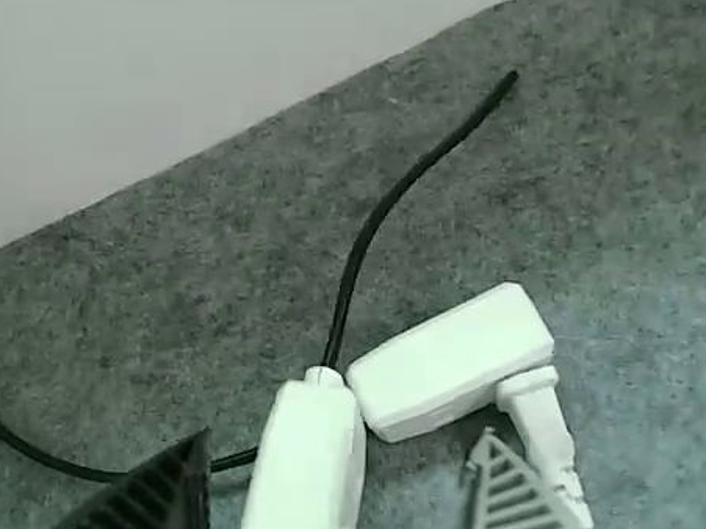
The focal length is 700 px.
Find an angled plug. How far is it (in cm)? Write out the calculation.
Pixel: (450, 362)
Edge pixels: (362, 410), (542, 319)
Size in pixels = sqrt((542 - 362)^2 + (410 - 319)^2) = 202 px
Physical size: about 5.0 cm
Distance from the camera = focal length * physical size / size in pixels = 700 * 5.0 / 202 = 17.3 cm
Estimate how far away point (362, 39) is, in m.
0.238
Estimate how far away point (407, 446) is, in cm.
19.8
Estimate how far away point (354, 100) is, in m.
0.249
